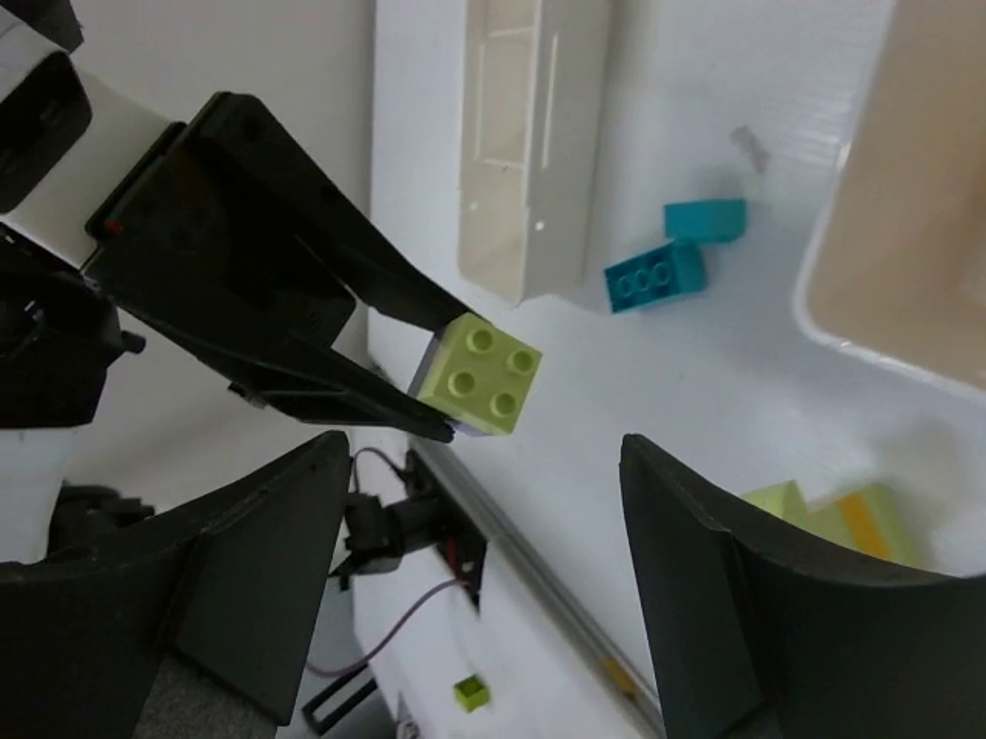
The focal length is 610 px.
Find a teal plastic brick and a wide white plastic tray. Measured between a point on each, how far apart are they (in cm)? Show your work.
Teal plastic brick: at (666, 273), depth ≈ 36.3 cm
Wide white plastic tray: at (535, 53), depth ≈ 36.3 cm
Difference across the image ≈ 15.5 cm
Depth difference = 36.3 − 36.3 = 0.0 cm
Distance = √(difference across the image² + depth difference²) = √(15.5² + 0.0²) = 15.5 cm
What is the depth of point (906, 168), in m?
0.21
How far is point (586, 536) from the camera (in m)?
0.50
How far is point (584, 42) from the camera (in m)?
0.38
